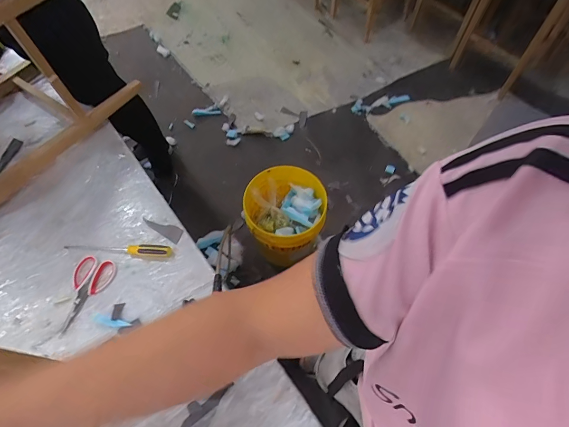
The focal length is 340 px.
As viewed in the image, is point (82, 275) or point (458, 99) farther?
point (458, 99)

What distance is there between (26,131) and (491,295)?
1369mm

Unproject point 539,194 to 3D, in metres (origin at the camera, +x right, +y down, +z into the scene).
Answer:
(0.120, -0.009, 0.161)

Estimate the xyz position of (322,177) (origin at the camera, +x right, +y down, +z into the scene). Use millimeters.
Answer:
(205, -197, 1852)

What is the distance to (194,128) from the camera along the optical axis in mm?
1891

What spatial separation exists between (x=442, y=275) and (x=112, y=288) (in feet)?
2.862

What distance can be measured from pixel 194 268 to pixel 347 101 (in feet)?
5.053

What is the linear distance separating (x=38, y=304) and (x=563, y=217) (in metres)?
1.027

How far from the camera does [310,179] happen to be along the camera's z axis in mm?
1360

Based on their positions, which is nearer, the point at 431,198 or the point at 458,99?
the point at 431,198

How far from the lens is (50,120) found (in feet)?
3.740

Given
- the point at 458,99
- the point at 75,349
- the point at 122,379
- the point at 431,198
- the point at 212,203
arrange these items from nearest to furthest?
the point at 431,198
the point at 122,379
the point at 75,349
the point at 212,203
the point at 458,99

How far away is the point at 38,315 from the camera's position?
2.712 feet

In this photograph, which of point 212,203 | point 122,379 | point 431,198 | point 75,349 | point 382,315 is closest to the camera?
point 431,198

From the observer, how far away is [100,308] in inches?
33.13

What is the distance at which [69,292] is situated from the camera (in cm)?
85.6

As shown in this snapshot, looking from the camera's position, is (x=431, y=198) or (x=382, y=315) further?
(x=382, y=315)

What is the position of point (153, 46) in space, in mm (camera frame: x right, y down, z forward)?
(-856, -1088, 2223)

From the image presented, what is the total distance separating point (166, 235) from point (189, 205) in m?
0.782

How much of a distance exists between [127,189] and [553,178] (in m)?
1.037

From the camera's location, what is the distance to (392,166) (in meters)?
1.821

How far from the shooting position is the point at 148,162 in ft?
5.177

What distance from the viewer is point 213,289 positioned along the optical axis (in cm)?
84.0
